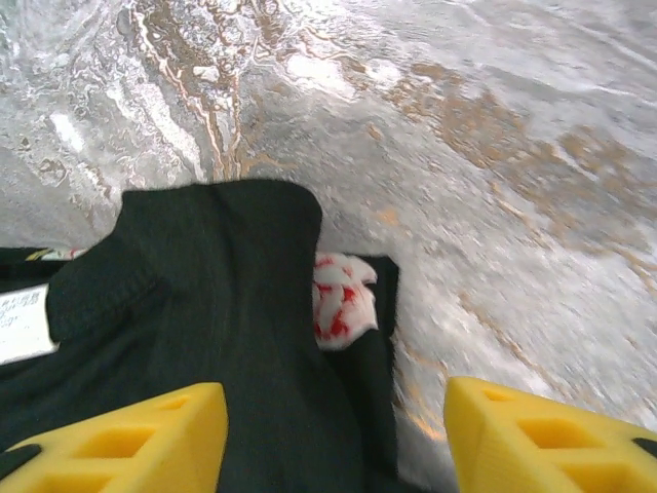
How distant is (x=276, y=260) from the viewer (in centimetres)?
14.0

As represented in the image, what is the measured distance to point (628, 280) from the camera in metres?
0.150

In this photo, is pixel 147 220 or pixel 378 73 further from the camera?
pixel 378 73

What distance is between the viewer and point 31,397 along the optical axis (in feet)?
0.524

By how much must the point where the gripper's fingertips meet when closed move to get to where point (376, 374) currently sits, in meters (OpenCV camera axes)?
(0.017, 0.013, 0.060)

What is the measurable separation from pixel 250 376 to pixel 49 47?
9.57 inches

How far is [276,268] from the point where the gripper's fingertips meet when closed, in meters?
0.057

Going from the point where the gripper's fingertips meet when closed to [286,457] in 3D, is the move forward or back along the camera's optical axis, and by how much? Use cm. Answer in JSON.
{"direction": "forward", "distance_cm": 3.4}

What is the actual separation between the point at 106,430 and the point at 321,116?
0.507ft

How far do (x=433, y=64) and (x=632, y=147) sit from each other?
8.5 centimetres

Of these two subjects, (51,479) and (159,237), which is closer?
(51,479)

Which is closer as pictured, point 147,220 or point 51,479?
point 51,479

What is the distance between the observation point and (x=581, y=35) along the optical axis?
15.7 centimetres

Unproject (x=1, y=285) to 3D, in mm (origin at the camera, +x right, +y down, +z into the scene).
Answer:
(-142, 16, 171)

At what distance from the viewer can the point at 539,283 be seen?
0.520ft

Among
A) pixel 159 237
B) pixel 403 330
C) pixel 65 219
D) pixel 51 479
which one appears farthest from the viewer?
pixel 65 219

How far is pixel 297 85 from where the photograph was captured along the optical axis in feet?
0.630

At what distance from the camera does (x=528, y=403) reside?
75mm

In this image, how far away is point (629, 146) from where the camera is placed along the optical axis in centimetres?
15.1

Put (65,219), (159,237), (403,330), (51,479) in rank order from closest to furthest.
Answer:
(51,479), (159,237), (403,330), (65,219)

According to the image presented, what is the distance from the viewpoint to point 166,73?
0.215 m

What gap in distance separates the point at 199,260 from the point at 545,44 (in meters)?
0.160

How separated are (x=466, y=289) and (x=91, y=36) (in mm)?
249

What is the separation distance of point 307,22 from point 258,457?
0.615 ft

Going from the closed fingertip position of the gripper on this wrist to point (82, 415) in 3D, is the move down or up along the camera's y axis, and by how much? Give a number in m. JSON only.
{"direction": "down", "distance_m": 0.031}

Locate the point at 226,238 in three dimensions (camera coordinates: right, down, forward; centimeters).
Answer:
(-3.6, -0.3, 13.8)

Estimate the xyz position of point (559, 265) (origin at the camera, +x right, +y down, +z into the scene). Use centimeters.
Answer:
(9.1, 0.7, 15.7)
